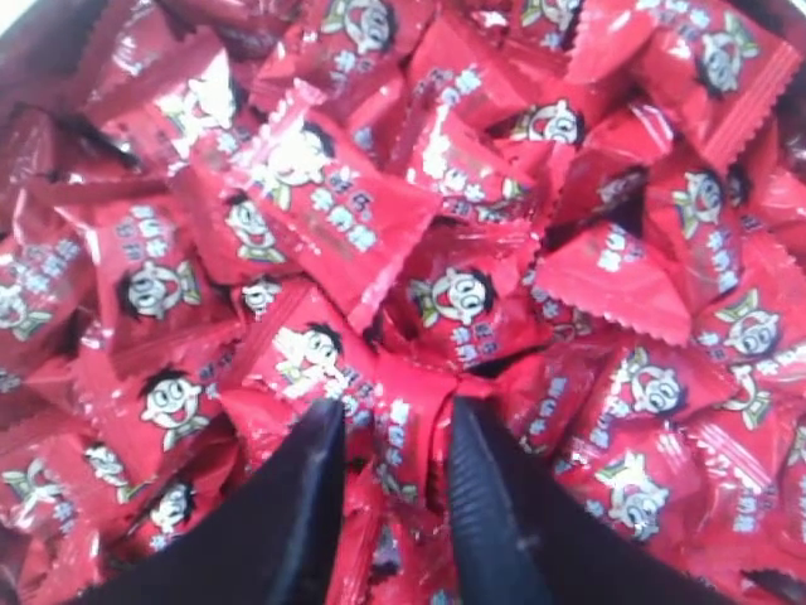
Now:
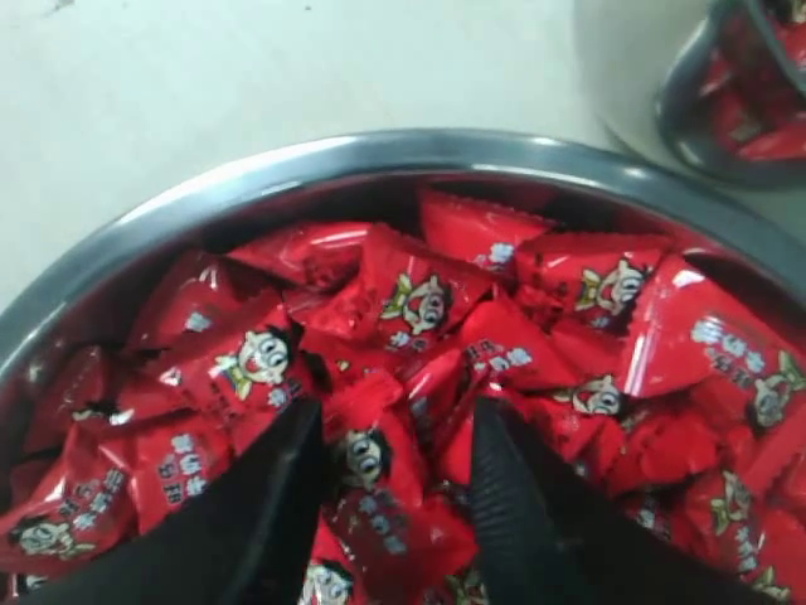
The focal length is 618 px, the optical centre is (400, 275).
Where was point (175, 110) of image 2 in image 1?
out of view
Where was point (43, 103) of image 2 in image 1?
out of view
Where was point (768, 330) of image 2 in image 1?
[713, 0]
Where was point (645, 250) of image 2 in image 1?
out of view
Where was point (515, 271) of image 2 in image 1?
out of view
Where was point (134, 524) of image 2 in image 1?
[90, 291]
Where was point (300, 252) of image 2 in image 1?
out of view
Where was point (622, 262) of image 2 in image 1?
out of view
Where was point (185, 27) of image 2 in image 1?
out of view
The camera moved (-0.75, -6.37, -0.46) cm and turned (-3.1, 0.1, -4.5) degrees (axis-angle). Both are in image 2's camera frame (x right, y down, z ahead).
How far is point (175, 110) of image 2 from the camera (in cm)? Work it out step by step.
Match in image 1: out of view, so can't triangulate
Depth ≈ 15.1 cm
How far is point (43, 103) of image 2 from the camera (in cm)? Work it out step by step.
Match in image 1: out of view, so can't triangulate
Depth ≈ 15.2 cm
